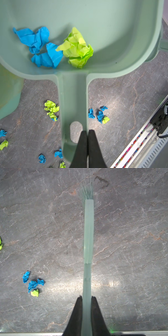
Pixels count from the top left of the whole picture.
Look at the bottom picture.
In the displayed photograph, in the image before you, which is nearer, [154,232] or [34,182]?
[154,232]

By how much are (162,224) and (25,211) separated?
0.391 m

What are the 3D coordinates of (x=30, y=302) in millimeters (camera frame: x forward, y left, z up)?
(326, 182, -158)

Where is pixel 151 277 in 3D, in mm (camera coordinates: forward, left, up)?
(260, -187, -66)

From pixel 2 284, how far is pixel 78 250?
0.293 meters

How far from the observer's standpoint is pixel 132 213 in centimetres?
24.7

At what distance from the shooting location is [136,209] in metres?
0.244

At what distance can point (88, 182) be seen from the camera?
0.253 meters

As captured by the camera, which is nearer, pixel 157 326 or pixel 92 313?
pixel 92 313

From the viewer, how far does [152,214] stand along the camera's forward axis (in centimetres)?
24.1

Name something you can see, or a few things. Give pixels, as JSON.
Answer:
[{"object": "pale green brush", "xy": [89, 226]}]

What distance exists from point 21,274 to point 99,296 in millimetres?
261

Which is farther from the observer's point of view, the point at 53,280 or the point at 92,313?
the point at 53,280

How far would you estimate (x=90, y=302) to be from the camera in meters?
0.084

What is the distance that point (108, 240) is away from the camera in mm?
264

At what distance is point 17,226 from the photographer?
0.299 m

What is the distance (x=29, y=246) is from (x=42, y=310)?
0.668 ft

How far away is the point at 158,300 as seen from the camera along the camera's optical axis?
0.265 m
